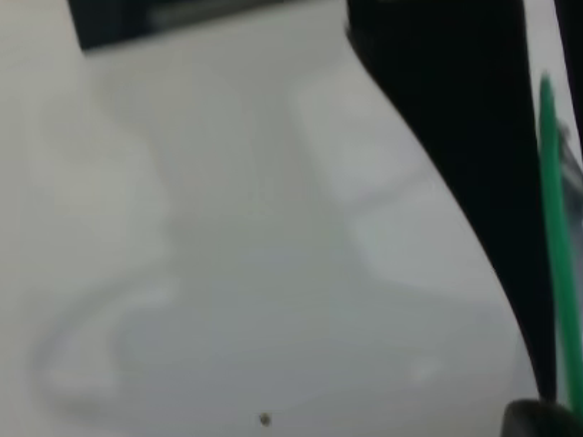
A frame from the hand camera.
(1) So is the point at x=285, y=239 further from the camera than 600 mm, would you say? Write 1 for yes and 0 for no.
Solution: 0
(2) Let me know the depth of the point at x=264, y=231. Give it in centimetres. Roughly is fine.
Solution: About 33 cm.
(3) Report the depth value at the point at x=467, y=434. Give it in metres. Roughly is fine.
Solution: About 0.30 m.
